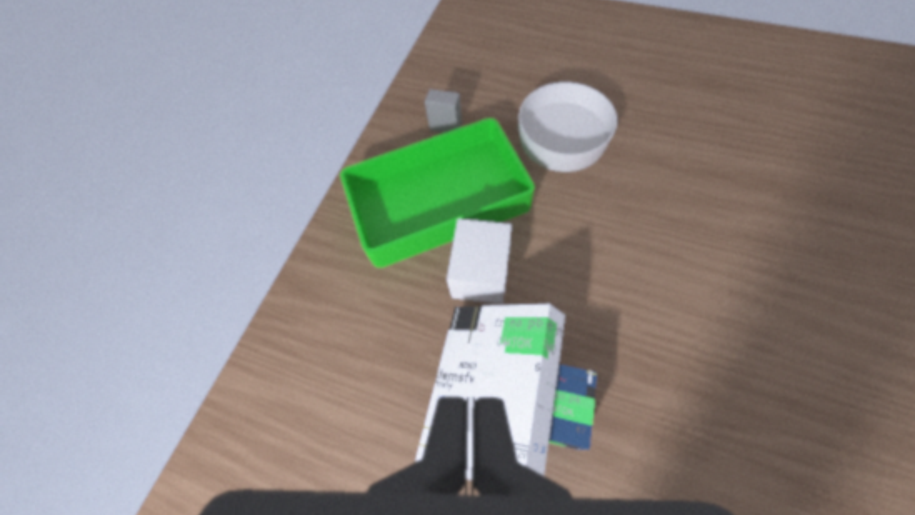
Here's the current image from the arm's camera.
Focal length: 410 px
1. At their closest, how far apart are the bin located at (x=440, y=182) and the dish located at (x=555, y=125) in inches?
approximately 1.0 inches
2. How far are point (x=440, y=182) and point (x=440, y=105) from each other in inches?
approximately 3.8 inches
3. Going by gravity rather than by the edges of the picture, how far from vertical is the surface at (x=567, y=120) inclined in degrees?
approximately 90 deg
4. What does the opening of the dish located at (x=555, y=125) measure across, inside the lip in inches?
approximately 4.6 inches
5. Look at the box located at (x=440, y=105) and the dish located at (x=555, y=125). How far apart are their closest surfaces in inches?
approximately 3.1 inches
